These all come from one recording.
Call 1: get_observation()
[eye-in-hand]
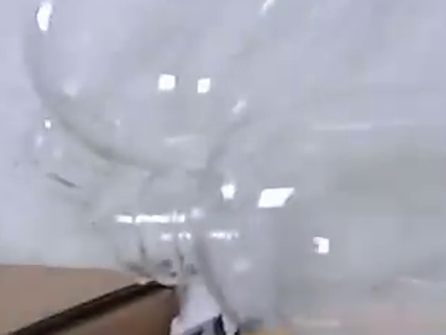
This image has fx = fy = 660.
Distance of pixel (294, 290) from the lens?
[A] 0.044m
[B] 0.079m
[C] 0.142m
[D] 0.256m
[C] 0.142m
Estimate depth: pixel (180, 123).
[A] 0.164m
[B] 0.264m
[A] 0.164m
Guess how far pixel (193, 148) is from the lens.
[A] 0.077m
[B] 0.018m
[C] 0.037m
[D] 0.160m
[D] 0.160m
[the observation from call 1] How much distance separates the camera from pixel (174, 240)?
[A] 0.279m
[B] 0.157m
[B] 0.157m
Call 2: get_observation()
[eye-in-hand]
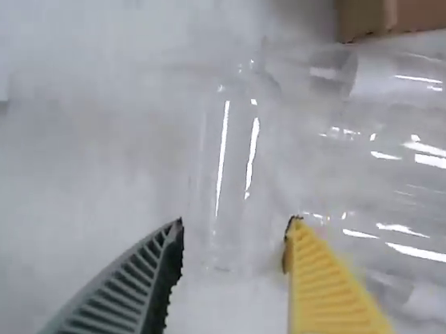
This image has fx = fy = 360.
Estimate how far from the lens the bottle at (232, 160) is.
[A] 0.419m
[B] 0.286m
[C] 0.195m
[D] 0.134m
[C] 0.195m
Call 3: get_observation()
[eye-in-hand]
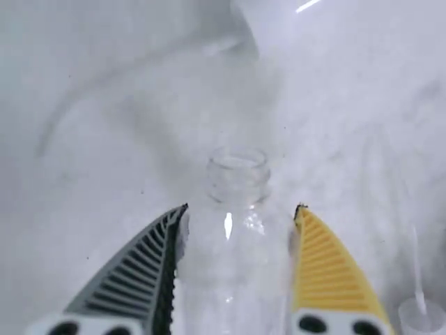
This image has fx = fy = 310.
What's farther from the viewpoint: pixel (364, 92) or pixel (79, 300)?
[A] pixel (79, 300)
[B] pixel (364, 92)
[B] pixel (364, 92)
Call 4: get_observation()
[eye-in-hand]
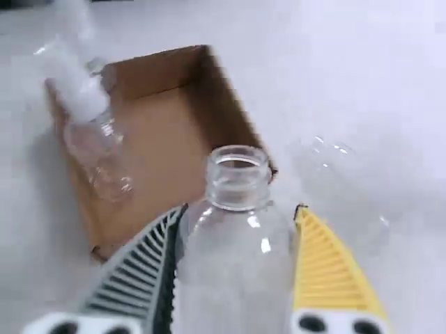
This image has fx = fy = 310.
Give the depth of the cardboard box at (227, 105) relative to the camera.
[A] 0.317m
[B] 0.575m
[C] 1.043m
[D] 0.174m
[A] 0.317m
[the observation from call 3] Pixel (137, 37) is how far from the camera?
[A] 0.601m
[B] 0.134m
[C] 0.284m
[B] 0.134m
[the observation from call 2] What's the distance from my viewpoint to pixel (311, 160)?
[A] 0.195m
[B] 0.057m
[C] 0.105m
[A] 0.195m
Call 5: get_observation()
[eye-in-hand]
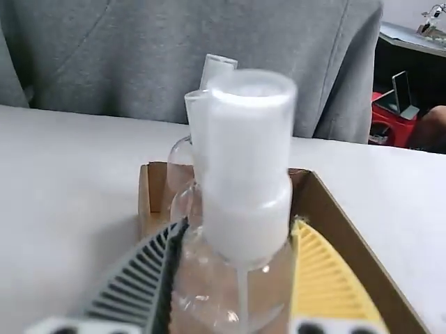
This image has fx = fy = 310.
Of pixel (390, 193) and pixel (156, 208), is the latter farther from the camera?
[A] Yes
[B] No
[B] No
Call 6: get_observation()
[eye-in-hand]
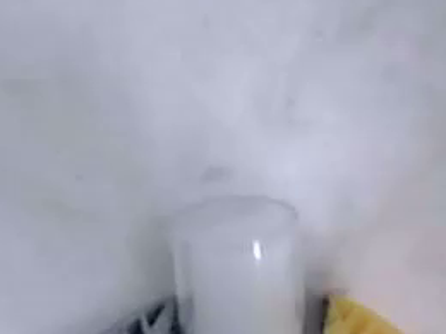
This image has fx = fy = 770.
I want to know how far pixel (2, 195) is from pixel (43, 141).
0.011m.
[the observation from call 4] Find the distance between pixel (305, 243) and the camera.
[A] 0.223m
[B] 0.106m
[B] 0.106m
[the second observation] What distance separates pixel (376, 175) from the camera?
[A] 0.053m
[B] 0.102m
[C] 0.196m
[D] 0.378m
[C] 0.196m
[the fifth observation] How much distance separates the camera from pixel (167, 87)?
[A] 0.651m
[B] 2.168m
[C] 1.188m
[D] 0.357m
[D] 0.357m
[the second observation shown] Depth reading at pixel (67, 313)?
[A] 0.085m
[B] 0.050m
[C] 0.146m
[A] 0.085m
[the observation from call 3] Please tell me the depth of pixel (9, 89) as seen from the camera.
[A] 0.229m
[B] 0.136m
[B] 0.136m
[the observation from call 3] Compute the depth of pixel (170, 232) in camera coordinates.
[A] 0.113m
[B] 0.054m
[A] 0.113m
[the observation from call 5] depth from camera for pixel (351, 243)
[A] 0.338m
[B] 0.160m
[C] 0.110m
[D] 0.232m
[D] 0.232m
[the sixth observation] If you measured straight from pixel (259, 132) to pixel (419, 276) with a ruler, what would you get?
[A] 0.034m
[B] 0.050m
[A] 0.034m
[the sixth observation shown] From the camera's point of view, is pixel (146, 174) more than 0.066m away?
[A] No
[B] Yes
[B] Yes
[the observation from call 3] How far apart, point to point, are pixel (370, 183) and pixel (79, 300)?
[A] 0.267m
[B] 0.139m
[B] 0.139m
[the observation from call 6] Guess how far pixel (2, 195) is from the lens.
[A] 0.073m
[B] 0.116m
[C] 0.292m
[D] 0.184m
[B] 0.116m
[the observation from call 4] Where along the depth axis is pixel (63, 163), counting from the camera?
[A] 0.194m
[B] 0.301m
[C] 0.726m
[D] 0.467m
[B] 0.301m
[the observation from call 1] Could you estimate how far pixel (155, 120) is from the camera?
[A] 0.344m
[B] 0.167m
[B] 0.167m
